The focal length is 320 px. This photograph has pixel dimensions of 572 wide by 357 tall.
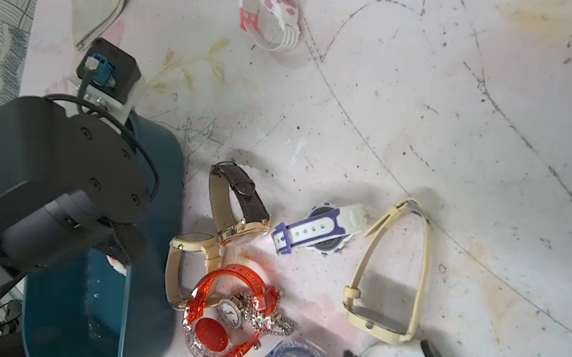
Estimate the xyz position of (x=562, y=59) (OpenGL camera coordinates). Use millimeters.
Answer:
(145, 58, -180)

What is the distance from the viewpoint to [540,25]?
0.186 metres

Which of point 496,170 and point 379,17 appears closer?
point 496,170

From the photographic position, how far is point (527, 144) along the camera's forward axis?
0.598 ft

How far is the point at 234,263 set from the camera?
273 millimetres

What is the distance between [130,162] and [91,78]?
0.264ft

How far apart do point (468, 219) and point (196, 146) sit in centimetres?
23.5

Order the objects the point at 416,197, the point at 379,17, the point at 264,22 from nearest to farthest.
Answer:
the point at 416,197 < the point at 379,17 < the point at 264,22

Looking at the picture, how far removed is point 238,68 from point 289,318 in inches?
8.08

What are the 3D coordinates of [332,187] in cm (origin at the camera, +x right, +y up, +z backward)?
(3.3, -0.6, -23.6)

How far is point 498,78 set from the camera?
193mm

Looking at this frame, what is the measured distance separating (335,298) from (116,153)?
165 millimetres

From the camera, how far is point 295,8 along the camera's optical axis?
0.845ft

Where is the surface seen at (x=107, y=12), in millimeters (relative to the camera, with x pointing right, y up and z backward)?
(-232, 200, -417)

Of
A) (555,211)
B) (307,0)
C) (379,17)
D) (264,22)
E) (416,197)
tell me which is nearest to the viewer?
(555,211)

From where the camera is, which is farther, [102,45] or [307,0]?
[307,0]

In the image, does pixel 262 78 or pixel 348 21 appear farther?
pixel 262 78

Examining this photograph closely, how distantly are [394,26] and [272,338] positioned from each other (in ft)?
0.752

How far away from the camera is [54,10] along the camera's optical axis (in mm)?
517

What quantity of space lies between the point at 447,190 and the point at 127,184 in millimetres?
184

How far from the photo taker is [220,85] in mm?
307

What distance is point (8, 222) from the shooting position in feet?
0.436

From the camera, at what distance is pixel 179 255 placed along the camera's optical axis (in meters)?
0.282
